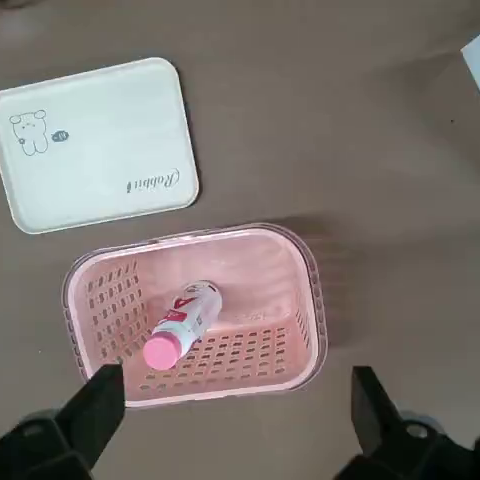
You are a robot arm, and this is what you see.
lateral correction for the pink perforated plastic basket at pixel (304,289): right
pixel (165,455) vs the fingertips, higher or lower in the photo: lower
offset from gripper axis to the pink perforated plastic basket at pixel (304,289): 2.0 in right / 1.3 in down
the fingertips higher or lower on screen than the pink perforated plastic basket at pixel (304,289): lower
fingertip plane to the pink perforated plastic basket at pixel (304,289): 10.6 in
